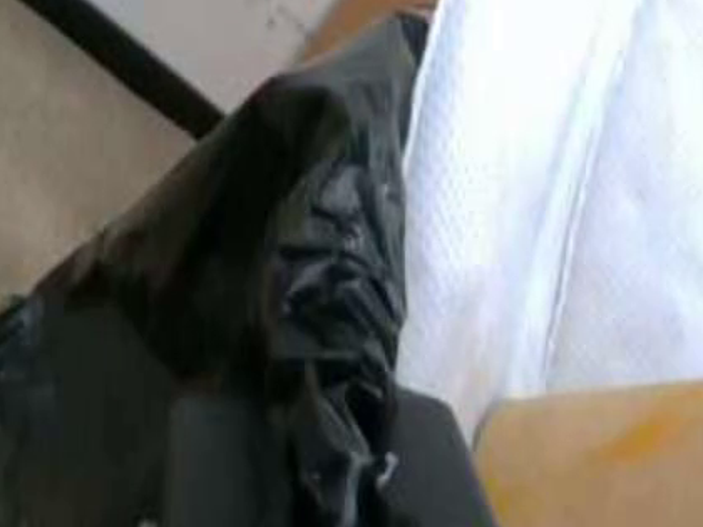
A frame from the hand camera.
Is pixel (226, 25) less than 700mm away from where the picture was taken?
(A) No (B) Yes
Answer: A
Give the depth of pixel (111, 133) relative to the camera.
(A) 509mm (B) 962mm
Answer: B
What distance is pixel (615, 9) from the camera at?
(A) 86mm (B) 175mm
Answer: B
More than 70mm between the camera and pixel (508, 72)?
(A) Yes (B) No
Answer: A
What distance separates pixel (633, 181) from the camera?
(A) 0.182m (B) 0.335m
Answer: A
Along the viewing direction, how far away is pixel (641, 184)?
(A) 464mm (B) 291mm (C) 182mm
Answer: C
